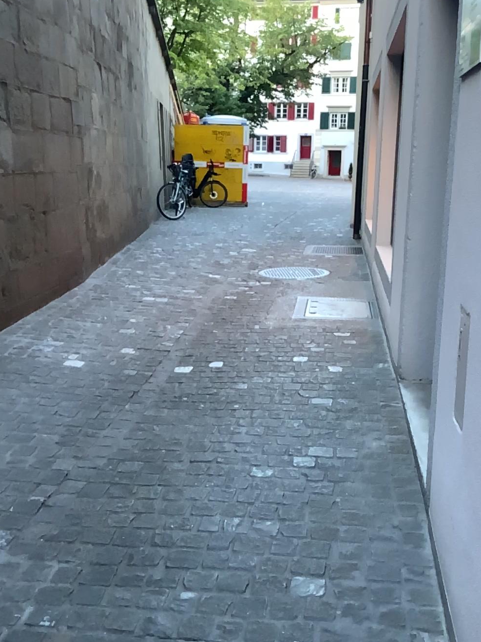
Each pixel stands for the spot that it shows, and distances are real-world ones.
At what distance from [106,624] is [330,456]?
1313 mm

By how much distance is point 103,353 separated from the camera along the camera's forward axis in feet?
15.2

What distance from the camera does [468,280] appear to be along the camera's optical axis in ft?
6.82

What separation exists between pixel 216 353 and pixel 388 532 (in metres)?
2.23

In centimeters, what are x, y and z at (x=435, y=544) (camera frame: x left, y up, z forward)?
(-59, -67, 237)

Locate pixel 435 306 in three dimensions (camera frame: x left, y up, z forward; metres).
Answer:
(-0.82, 0.06, 3.26)

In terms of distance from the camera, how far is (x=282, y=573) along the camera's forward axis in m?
2.35

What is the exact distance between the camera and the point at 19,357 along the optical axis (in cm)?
450

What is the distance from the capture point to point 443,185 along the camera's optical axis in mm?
3311

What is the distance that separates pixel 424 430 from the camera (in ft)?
10.3

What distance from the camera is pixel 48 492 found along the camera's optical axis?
2898 millimetres

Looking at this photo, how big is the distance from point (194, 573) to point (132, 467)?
832 millimetres

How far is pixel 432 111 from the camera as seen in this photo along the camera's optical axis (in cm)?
355

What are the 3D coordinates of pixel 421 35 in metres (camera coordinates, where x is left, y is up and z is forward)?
(-0.86, 1.36, 3.68)

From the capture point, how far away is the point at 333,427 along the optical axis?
350 cm
